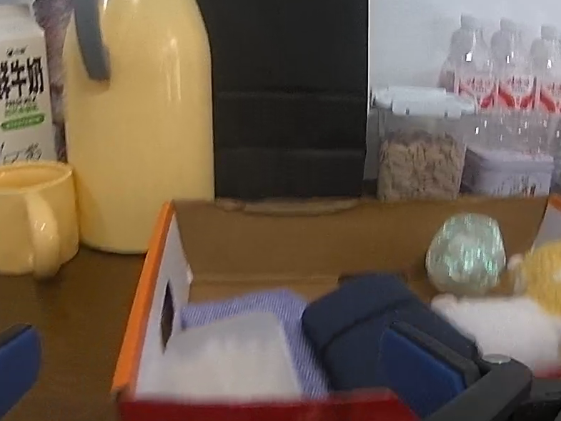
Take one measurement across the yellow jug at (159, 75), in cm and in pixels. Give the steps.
Physical size: about 13.3 cm
Endpoints: (64, 78), (211, 74)
Apparent size = sqrt((211 - 64)^2 + (78 - 74)^2) = 147 px
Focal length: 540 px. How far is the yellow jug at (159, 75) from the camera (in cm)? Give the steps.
Distance from the camera = focal length * physical size / apparent size = 540 * 13.3 / 147 = 48.9 cm
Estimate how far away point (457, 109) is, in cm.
53.0
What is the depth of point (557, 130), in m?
0.62
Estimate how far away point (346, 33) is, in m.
0.55
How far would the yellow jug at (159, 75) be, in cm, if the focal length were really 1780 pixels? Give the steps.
Distance from the camera = focal length * physical size / apparent size = 1780 * 13.3 / 147 = 161.0 cm
